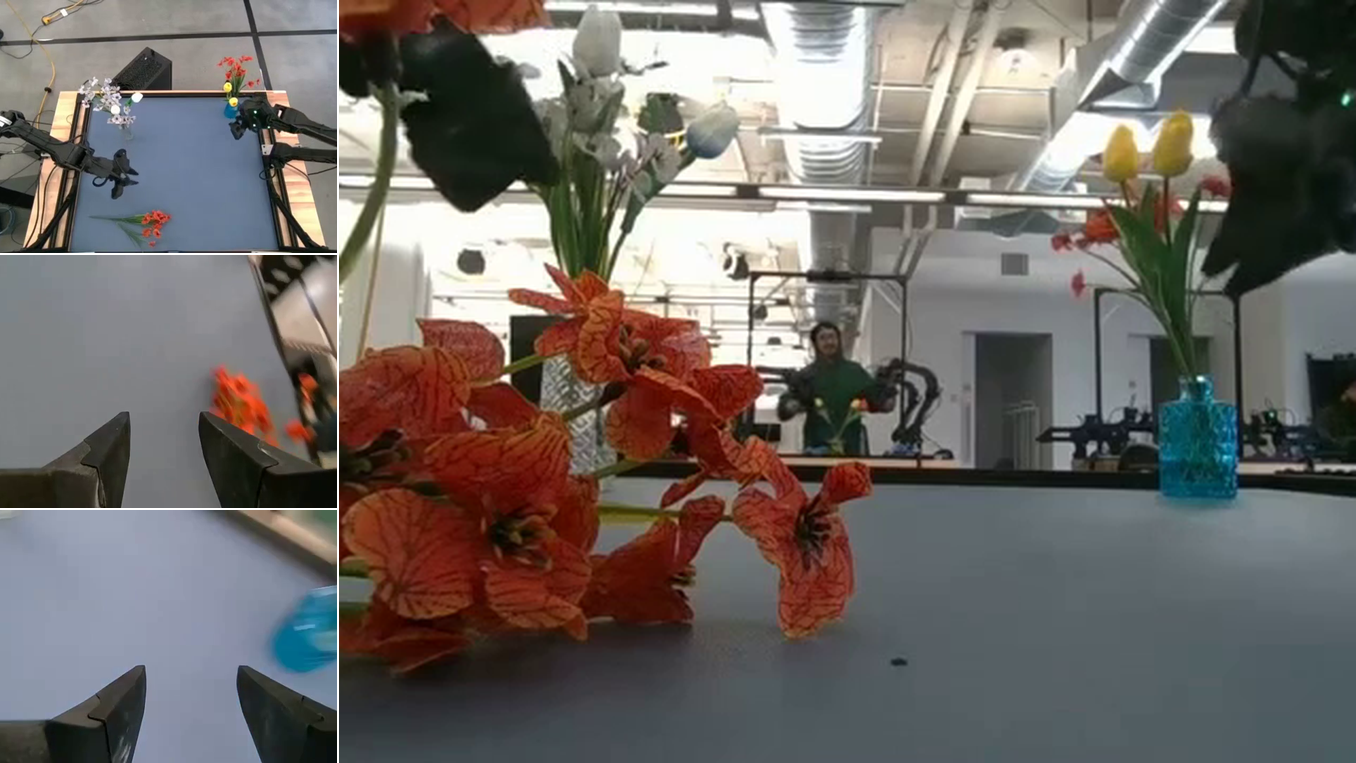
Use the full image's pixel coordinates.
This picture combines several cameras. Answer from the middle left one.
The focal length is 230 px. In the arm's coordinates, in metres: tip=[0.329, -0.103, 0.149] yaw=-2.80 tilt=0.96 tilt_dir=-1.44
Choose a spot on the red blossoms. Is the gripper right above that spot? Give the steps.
Red blossoms: pixel (240, 402)
Spot straight below the gripper: (113, 480)
Gap right in the picture ≈ 0.122 m
Gap up in the picture ≈ 0.074 m
Picture right, in the arm's axes = (cos(yaw), sin(yaw)) = (cos(-2.80), sin(-2.80)) = (-0.942, -0.335)
Picture up, in the arm's axes = (-sin(yaw), cos(yaw)) = (0.335, -0.942)
Move = gap right × picture right + gap up × picture up = 0.122 × (-0.942, -0.335) + 0.074 × (0.335, -0.942) = (-0.090, -0.111) m
Goal = tip + move = (0.329, -0.103) + (-0.090, -0.111) = (0.239, -0.214) m
Distance to move = √((-0.090)² + (-0.111)²) = 0.143 m
Lined up (within 0.02 m)? 0.143 ≥ 0.02, so no
